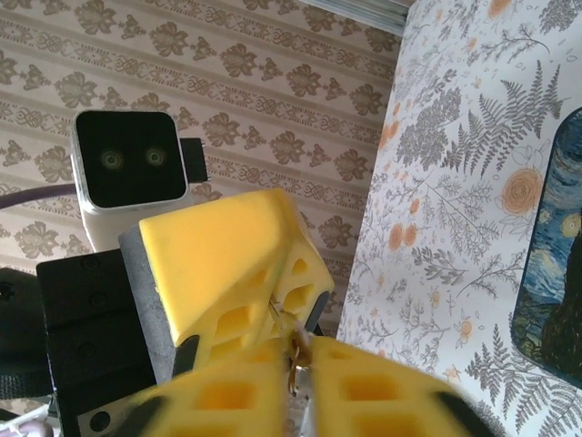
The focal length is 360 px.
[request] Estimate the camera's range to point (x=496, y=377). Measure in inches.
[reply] 10.9in
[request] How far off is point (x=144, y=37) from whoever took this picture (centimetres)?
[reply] 67.3cm
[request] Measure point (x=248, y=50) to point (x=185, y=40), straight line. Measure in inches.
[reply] 4.9in
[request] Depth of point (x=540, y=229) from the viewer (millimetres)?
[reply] 181mm
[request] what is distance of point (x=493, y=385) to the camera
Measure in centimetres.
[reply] 27.8cm
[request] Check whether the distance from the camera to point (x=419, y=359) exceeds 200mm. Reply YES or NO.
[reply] YES
